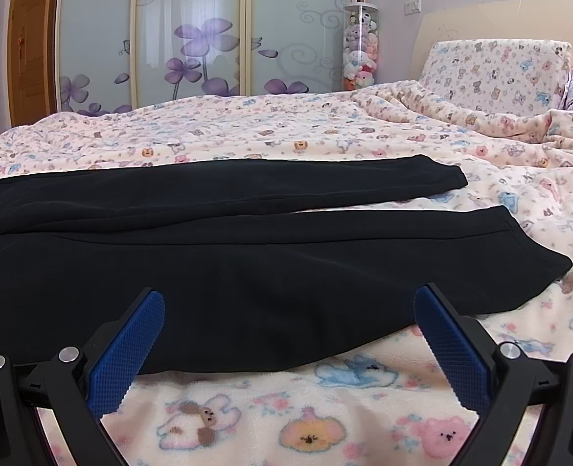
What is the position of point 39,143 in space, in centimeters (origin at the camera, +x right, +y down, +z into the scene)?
(-75.6, -24.5, 65.6)

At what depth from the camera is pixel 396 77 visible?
1.614 metres

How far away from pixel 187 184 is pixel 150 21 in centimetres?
208.1

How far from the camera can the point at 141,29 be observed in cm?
162.7

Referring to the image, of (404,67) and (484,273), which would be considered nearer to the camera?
(484,273)

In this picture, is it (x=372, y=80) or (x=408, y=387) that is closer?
(x=408, y=387)

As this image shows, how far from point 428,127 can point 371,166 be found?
0.373m

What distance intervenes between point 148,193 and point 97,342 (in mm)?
323

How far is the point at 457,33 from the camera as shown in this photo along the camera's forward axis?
3.025 ft

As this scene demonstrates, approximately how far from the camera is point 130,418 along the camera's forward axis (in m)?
0.115

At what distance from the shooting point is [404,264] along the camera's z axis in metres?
0.236

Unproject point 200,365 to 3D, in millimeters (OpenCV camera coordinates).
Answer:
(-50, 78, 159)

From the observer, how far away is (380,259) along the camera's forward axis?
0.245 metres

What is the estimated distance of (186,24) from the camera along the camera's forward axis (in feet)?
5.530

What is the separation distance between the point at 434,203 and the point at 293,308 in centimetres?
24.7

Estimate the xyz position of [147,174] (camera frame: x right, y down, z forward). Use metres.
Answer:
(-0.207, -0.083, 0.407)

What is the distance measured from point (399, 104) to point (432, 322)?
41.57 inches

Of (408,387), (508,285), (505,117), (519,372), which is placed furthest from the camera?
(505,117)

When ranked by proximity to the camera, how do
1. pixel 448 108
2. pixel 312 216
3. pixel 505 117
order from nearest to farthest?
pixel 312 216
pixel 505 117
pixel 448 108

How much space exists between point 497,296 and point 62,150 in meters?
0.915

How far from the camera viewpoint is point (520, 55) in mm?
560

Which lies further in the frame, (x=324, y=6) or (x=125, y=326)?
(x=324, y=6)

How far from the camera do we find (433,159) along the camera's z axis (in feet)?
1.560
